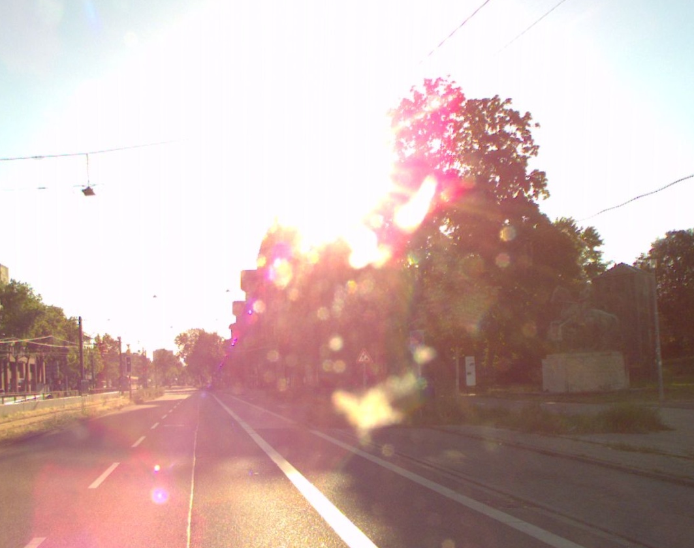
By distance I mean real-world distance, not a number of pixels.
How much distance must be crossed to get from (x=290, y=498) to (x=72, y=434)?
12.2 m

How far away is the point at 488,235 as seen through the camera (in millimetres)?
38916

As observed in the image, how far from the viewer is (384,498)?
800cm

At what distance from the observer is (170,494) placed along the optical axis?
795 centimetres

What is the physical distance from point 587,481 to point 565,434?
4.88 metres

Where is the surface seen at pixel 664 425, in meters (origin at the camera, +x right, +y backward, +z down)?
(6.35, -14.50, 3.20)

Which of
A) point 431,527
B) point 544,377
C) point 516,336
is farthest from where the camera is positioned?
point 516,336

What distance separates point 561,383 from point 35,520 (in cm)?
2709

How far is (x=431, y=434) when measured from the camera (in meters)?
15.6

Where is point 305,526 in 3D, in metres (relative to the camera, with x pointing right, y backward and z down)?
(-0.44, -6.27, 2.54)

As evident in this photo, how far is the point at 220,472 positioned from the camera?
397 inches

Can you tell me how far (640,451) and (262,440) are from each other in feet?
26.5

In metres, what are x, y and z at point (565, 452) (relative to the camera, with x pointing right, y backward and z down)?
(3.58, -11.50, 3.05)

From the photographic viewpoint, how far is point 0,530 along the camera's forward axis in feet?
18.9

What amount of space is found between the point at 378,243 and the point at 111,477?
124 ft

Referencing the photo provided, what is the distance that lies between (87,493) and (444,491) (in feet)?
15.9

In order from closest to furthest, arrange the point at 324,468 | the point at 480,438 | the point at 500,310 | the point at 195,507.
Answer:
the point at 195,507, the point at 324,468, the point at 480,438, the point at 500,310

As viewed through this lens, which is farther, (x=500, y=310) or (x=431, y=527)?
(x=500, y=310)

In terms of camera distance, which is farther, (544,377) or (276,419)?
(544,377)

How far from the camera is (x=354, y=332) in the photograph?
33.4 m

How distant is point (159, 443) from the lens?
14.8 metres

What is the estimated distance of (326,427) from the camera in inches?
753

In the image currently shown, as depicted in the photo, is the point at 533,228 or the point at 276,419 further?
the point at 533,228
